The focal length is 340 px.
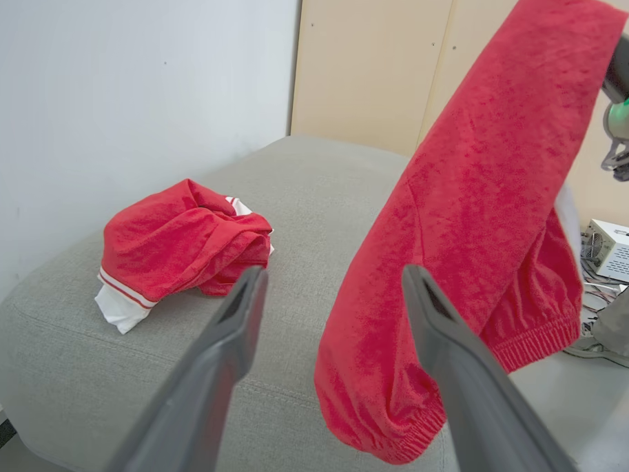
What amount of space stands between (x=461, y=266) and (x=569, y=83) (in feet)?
0.342

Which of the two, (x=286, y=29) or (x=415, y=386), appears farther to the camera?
(x=286, y=29)

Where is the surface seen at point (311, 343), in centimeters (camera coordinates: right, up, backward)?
(-0.3, -11.3, -34.6)

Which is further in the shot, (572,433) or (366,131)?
(366,131)

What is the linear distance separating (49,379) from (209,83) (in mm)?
785

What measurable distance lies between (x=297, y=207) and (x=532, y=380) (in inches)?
28.89

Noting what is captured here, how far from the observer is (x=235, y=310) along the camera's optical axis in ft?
0.288

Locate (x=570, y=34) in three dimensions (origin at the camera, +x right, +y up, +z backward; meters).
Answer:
(0.125, 0.099, -0.156)

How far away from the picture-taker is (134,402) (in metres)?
0.329

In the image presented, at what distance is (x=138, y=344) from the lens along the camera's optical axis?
34.1 centimetres

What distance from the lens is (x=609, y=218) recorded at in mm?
1386

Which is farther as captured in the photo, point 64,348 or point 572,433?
point 572,433

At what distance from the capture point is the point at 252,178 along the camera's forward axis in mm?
695

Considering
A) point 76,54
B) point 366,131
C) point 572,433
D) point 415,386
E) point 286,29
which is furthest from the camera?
point 366,131

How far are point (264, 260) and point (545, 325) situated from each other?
291mm

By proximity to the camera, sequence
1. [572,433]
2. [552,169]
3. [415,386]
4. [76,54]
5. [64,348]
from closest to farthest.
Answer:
[552,169] → [415,386] → [64,348] → [76,54] → [572,433]

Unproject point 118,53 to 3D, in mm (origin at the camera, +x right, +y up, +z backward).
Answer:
(-350, 326, -606)

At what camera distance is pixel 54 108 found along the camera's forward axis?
51.7 cm

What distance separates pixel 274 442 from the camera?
1.004 ft

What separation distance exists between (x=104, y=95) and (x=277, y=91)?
86.3 centimetres

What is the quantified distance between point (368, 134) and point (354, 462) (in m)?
1.378

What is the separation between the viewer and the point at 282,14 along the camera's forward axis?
1.242m

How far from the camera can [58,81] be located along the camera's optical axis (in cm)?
51.3
